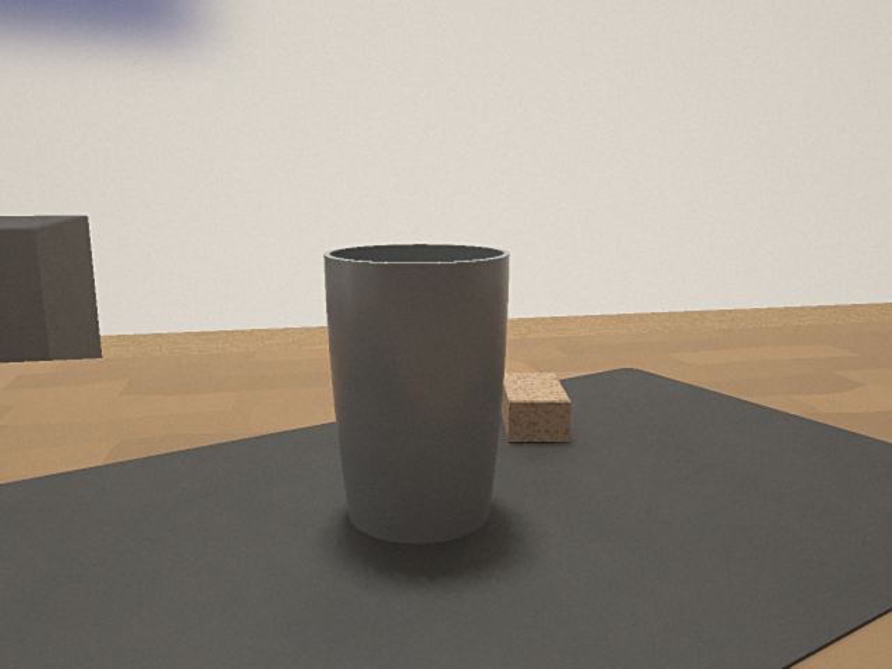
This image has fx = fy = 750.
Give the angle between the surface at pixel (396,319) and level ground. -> ~89°
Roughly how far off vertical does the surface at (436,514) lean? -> ~7°
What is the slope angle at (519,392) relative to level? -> ~0°
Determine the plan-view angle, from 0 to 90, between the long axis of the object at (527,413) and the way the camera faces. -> ~0°
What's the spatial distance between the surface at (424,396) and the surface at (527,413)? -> ~13.7cm
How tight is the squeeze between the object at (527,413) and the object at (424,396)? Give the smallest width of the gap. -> ~6.0cm
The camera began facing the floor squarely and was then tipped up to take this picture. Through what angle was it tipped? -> ~78°
